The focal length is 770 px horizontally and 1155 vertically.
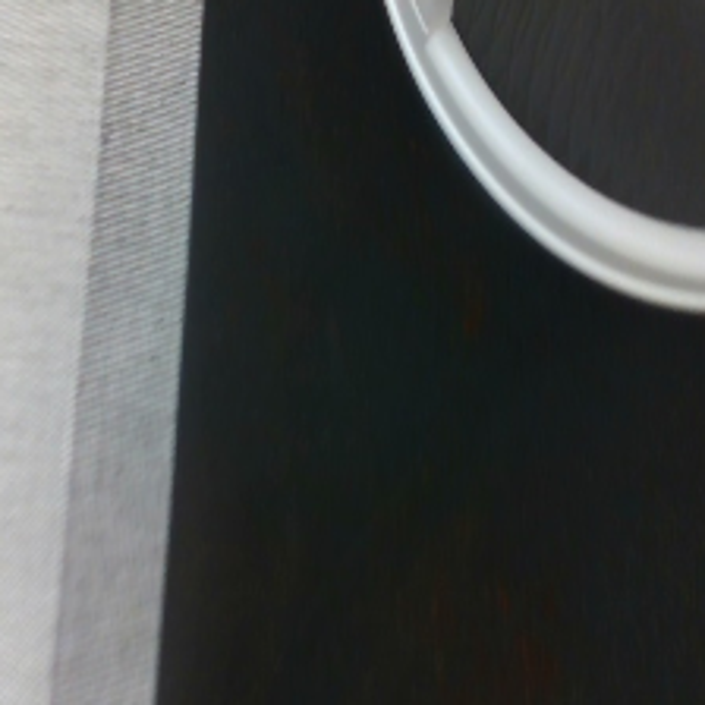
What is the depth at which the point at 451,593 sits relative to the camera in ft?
1.03

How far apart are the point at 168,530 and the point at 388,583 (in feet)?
0.30

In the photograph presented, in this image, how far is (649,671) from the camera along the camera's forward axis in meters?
0.31

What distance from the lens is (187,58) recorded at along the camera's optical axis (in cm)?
34.3

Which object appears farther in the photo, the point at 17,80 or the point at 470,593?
the point at 17,80

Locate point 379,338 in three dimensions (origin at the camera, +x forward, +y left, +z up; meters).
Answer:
(0.326, -0.007, 0.004)

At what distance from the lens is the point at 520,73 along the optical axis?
32.9 centimetres

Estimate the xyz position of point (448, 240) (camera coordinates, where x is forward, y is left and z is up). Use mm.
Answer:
(333, -37, 32)

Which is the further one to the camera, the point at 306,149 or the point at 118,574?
the point at 306,149

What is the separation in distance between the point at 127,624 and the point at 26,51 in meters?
0.17

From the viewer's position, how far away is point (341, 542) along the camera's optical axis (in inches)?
12.38

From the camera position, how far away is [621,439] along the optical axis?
1.061 ft

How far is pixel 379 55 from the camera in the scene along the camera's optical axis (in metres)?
0.34

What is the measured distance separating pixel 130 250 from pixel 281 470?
91 mm

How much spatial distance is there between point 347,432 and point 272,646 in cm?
6.4

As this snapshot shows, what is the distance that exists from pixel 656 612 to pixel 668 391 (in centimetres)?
6.1

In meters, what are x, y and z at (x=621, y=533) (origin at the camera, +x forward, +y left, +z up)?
(0.318, -0.105, -0.049)

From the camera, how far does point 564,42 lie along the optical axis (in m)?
0.33

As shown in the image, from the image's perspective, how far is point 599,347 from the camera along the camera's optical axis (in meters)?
0.33

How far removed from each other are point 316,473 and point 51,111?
156 millimetres
